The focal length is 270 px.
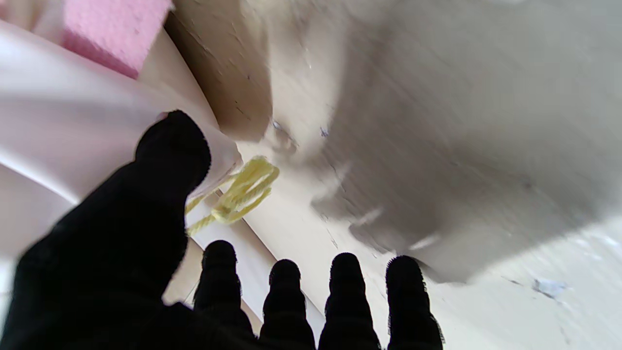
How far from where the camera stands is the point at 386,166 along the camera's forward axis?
4.65 inches

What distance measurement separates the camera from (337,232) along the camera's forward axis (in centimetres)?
20.0

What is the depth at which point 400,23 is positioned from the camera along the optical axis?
79 mm

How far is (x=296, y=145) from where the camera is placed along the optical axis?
6.75 inches

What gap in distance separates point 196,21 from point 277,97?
0.086m

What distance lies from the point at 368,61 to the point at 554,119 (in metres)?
0.056

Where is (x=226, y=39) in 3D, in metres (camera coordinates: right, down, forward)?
(-0.044, -0.087, 0.163)

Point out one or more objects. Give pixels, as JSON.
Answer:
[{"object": "yellow zipper cord", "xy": [238, 191]}]

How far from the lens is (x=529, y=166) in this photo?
7.4 centimetres

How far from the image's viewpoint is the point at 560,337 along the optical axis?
3.82 inches

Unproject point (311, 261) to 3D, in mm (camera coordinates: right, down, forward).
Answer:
(15, 93, 304)

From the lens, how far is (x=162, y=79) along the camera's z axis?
0.516ft

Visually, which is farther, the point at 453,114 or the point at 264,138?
the point at 264,138

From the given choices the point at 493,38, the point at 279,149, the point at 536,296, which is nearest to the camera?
the point at 493,38

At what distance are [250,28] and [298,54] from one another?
0.037 meters

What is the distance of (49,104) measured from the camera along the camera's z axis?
0.112 m

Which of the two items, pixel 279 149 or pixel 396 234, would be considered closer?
pixel 396 234
